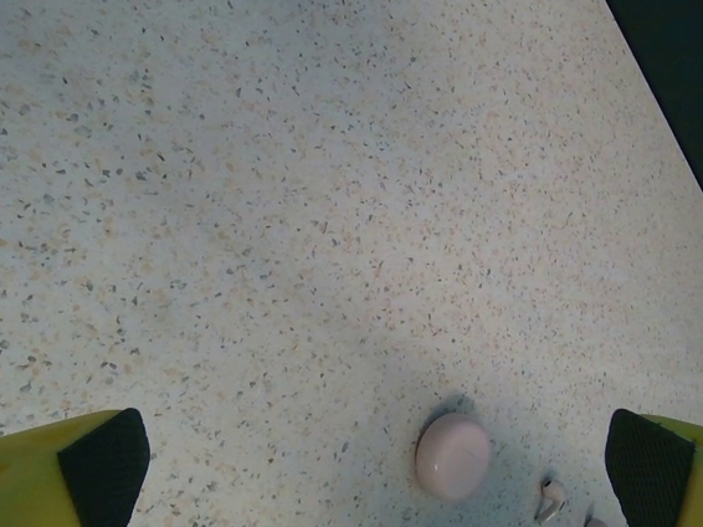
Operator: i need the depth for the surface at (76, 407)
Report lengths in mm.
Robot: 185 mm.
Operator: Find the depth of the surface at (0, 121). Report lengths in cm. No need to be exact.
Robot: 17 cm.
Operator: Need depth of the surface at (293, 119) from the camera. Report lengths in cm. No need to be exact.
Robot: 23 cm.
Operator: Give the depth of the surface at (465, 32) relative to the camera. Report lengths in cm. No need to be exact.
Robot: 30 cm.
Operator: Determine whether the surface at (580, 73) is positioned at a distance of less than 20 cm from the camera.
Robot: Nope.
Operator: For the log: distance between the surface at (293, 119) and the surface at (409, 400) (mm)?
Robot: 165 mm.
